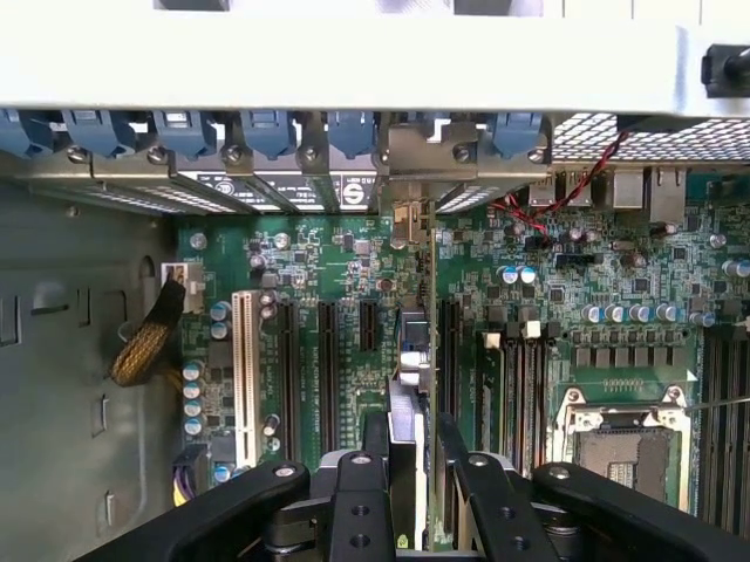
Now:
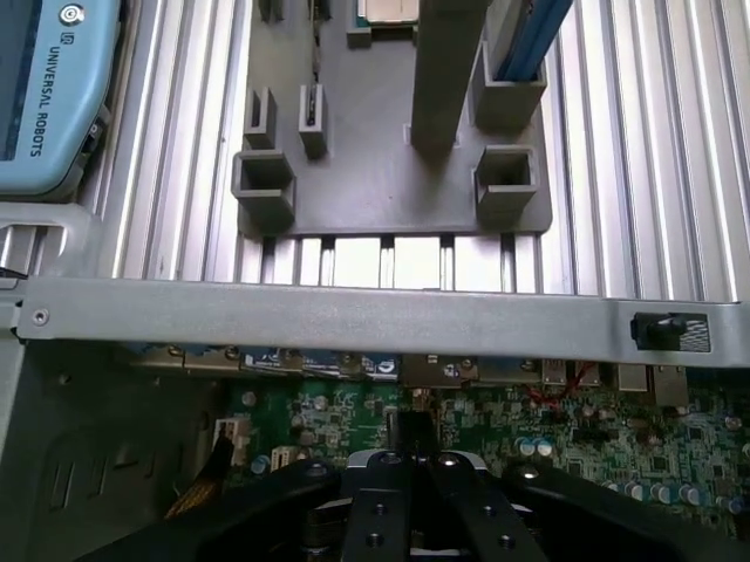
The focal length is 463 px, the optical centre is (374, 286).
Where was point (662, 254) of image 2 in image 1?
hidden
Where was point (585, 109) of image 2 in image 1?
out of view
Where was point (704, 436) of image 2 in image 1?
[688, 255]
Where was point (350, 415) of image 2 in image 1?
[317, 252]
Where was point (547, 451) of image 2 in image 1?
[530, 278]
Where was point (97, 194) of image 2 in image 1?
out of view
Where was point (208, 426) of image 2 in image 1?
[153, 273]
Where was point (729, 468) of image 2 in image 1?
[706, 286]
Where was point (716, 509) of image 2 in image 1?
[688, 325]
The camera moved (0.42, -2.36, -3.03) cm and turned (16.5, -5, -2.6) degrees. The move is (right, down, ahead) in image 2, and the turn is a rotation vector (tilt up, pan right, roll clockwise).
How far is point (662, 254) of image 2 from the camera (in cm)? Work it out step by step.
In image 1: hidden, so can't triangulate
Depth ≈ 29.8 cm
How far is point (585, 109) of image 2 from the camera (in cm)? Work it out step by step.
In image 1: out of view, so can't triangulate
Depth ≈ 32.5 cm
